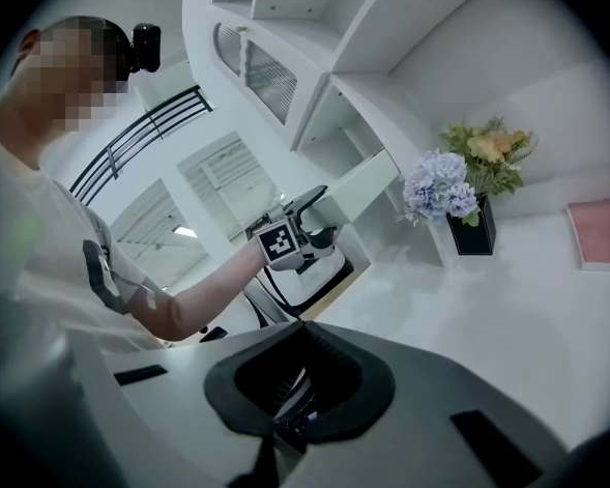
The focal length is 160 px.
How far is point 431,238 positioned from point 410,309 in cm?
26.2

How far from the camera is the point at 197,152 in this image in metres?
1.421

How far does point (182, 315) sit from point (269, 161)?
140.3cm

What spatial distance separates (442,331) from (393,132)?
1.235 feet

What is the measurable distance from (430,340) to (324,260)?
715 millimetres

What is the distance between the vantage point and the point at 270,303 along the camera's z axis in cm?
148.0

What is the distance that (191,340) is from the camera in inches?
25.46

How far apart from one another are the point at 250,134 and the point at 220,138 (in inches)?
19.93

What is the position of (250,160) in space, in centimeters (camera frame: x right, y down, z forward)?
(-103.9, -159.7, 270.3)

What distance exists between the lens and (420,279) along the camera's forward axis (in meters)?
0.331

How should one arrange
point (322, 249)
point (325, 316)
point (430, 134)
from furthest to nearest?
1. point (325, 316)
2. point (430, 134)
3. point (322, 249)

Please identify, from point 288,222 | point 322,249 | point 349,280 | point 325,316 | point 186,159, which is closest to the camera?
point 288,222

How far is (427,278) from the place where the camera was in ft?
1.047

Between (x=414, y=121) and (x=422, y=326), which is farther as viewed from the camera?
(x=414, y=121)

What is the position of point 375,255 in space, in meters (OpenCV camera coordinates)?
(0.254, 0.041, 0.538)

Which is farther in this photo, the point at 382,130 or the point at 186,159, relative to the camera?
the point at 186,159

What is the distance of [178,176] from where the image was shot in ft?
4.401

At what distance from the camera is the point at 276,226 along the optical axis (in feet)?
0.720

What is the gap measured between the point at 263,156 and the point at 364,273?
1405mm

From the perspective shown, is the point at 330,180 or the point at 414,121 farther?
the point at 330,180

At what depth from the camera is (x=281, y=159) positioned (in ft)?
3.689

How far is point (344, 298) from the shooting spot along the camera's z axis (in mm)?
481

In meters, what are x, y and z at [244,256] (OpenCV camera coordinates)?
(-0.102, 0.021, 0.257)
